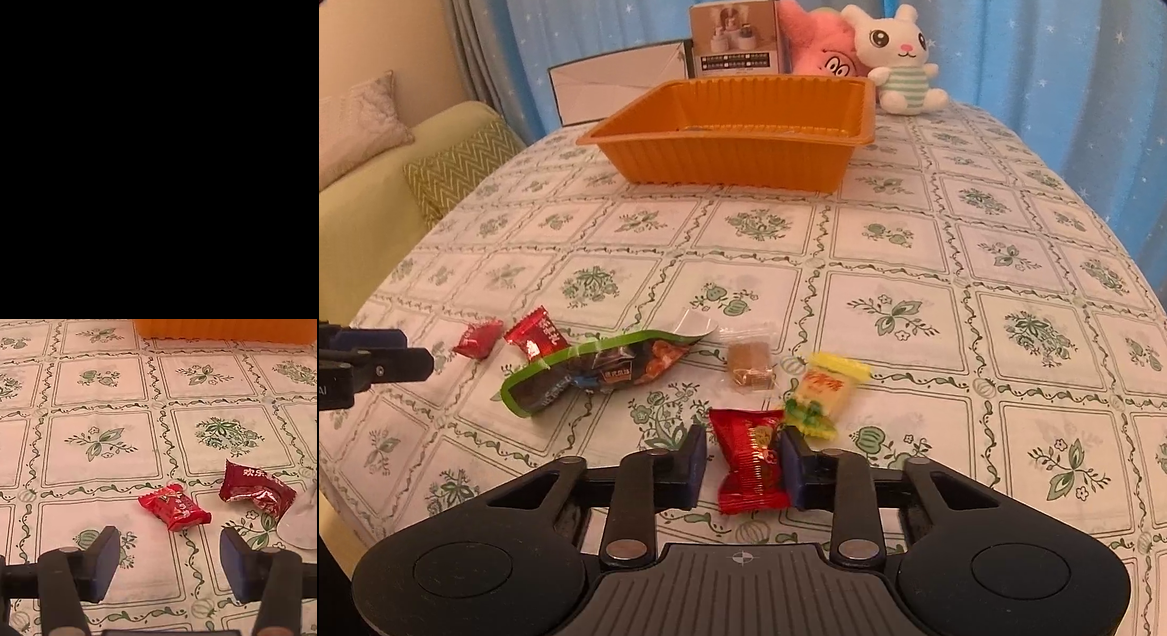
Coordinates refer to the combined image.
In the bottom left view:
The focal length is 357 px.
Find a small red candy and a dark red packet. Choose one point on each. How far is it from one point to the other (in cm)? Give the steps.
Small red candy: at (176, 509), depth ≈ 21.0 cm
Dark red packet: at (255, 490), depth ≈ 22.4 cm
Difference in the image plane ≈ 5.2 cm
Depth difference = 22.4 − 21.0 = 1.4 cm
Total distance = √(difference in the image plane² + depth difference²) = √(5.2² + 1.4²) = 5.4 cm
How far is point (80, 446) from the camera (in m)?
0.264
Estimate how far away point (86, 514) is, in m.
0.223
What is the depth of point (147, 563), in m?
0.201
